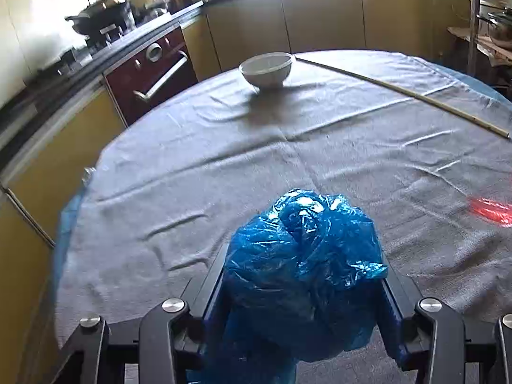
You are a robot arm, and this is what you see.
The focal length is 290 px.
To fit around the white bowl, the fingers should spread 4 inches.
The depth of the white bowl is 24 inches.
